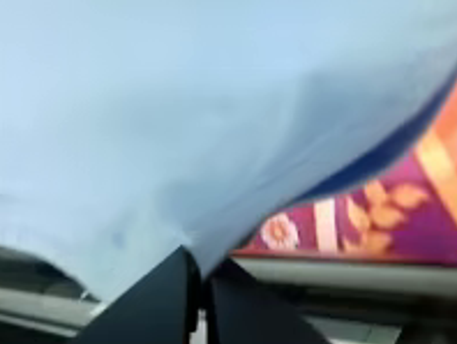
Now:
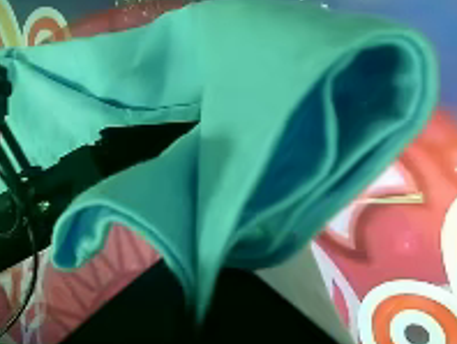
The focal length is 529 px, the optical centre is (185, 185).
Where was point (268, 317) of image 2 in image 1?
on the gripper
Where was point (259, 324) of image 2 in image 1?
on the gripper
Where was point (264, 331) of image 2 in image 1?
on the gripper
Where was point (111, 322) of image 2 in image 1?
on the gripper
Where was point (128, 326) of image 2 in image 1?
on the gripper
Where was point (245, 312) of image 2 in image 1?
on the gripper
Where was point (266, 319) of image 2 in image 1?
on the gripper
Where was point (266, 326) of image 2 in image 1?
on the gripper
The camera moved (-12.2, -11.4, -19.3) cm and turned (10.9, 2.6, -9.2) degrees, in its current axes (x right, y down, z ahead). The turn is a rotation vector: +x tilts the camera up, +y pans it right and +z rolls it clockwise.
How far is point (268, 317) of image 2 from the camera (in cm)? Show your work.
In image 1: it moves with the camera, so can't triangulate
Depth by eye ≈ 11.2 cm
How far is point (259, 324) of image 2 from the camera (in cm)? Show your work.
In image 1: it moves with the camera, so can't triangulate
Depth by eye ≈ 10.9 cm
